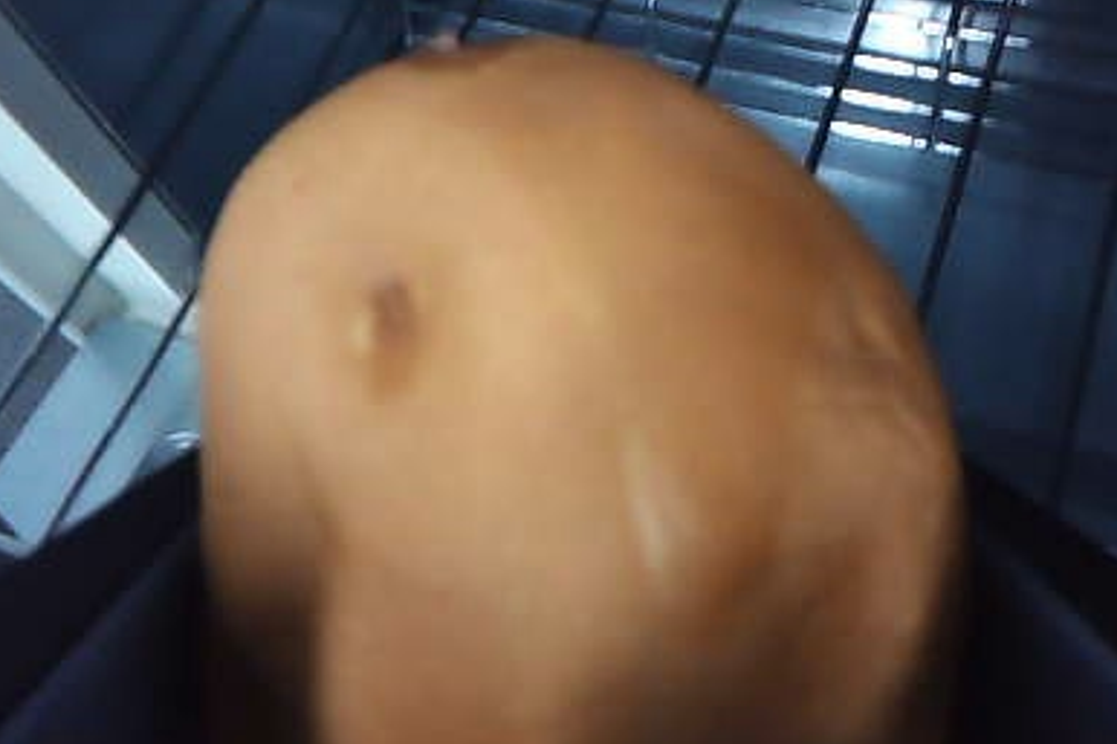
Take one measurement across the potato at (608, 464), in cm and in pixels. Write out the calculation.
Physical size ≈ 5.4 cm
Endpoints: (201, 464), (959, 464)
Size in the image = 959 - 201 = 758 px
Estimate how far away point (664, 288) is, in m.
0.08
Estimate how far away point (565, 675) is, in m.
0.07
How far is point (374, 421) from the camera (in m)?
0.08
